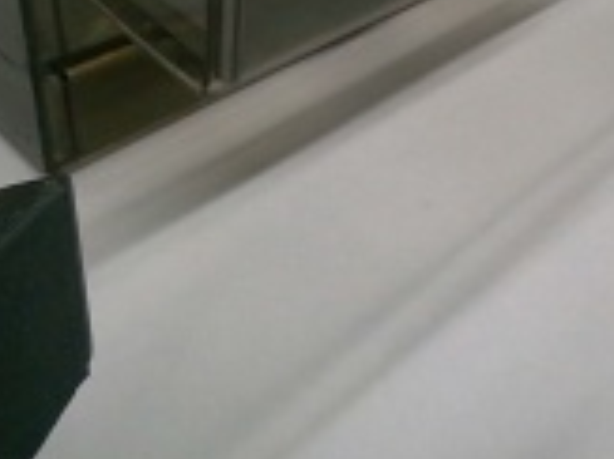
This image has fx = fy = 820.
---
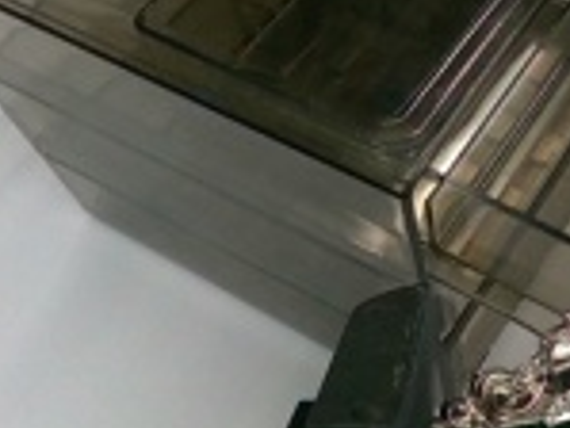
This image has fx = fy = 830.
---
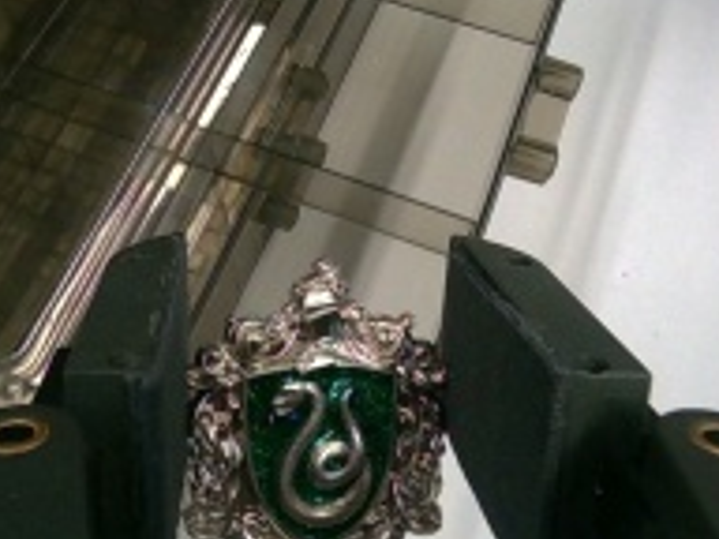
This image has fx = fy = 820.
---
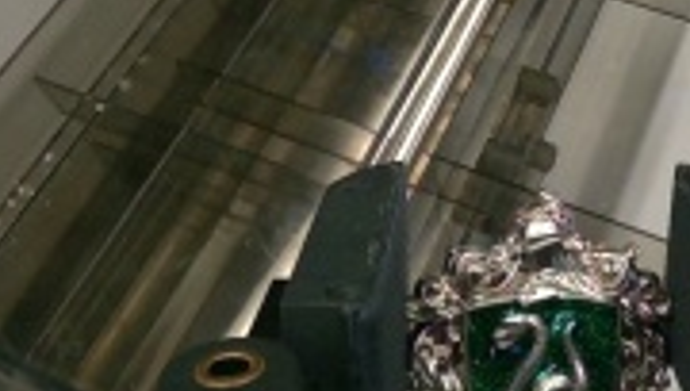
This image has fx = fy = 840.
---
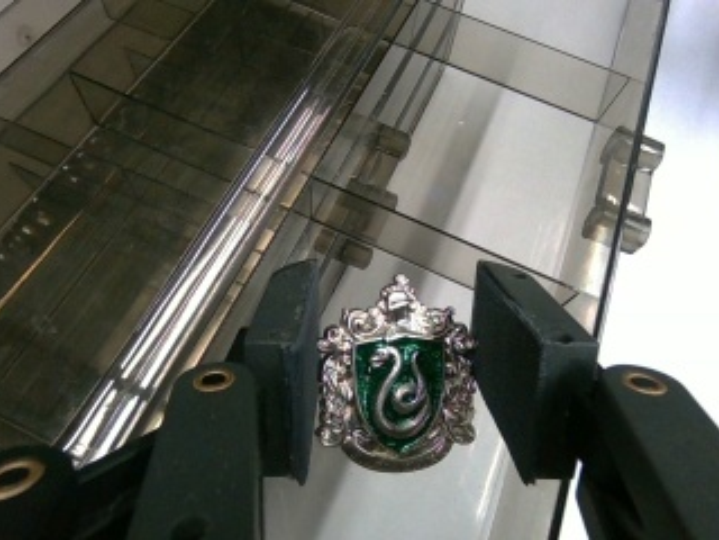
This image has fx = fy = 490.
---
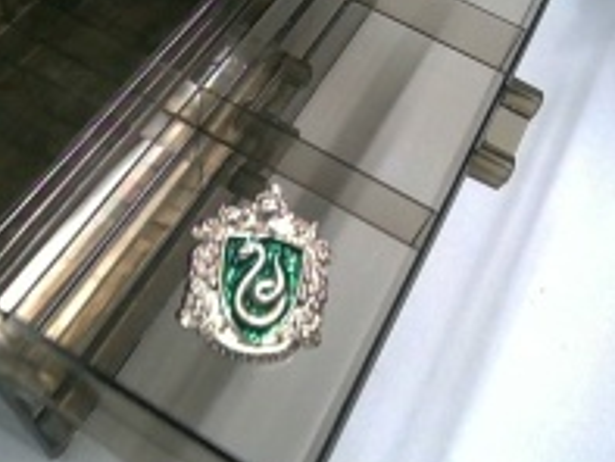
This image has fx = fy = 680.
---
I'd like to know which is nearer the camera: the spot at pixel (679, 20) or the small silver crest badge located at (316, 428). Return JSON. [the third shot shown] {"value": "small silver crest badge located at (316, 428)"}
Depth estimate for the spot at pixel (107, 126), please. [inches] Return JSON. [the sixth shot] {"value_in": 5.4}
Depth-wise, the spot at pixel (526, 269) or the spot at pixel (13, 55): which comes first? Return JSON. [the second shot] {"value": "spot at pixel (526, 269)"}
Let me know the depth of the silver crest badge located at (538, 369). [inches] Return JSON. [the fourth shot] {"value_in": 3.3}
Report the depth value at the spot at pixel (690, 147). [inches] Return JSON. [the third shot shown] {"value_in": 12.1}
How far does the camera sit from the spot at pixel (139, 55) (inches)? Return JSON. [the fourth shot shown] {"value_in": 10.1}
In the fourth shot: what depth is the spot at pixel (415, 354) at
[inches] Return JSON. {"value_in": 3.4}
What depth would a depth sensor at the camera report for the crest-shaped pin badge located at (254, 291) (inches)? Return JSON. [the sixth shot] {"value_in": 5.9}
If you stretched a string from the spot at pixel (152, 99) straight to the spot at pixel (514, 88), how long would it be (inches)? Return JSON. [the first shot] {"value_in": 5.1}
